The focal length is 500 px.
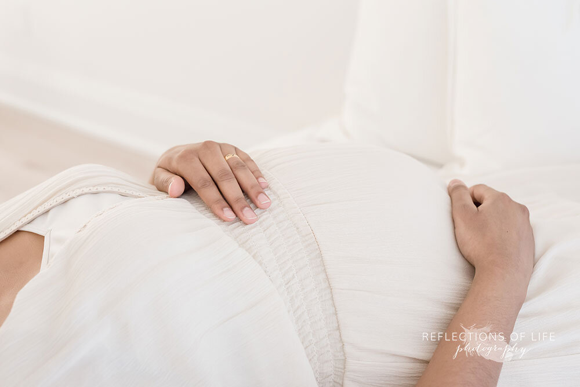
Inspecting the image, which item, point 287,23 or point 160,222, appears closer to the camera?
point 160,222

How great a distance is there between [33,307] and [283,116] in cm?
170

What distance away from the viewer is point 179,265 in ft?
1.87

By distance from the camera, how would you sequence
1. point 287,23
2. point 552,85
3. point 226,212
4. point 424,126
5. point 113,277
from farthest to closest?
point 287,23 → point 424,126 → point 552,85 → point 226,212 → point 113,277

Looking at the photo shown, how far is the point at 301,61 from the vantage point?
78.9 inches

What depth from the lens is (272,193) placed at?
0.75 metres

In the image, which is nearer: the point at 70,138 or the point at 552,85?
the point at 552,85

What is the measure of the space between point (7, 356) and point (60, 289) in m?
0.08

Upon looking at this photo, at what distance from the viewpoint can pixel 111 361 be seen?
0.52m

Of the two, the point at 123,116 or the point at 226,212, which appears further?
the point at 123,116

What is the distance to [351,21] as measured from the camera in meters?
1.84

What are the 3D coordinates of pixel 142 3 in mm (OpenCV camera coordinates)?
(-707, -913, 2410)

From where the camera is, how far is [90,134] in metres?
2.79

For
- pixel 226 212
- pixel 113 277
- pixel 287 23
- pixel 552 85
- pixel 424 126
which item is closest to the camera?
pixel 113 277

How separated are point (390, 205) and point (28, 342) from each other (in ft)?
1.61

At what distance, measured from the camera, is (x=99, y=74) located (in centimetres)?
278

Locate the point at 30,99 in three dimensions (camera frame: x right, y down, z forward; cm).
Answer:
(-161, -58, 313)

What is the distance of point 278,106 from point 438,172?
3.26ft

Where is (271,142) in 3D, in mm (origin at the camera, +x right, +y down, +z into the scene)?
(-58, -155, 1539)

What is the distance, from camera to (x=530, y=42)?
1093 mm

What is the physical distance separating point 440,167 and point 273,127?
0.98m

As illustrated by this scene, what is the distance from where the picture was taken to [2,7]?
3090 millimetres

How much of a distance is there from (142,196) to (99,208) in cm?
7
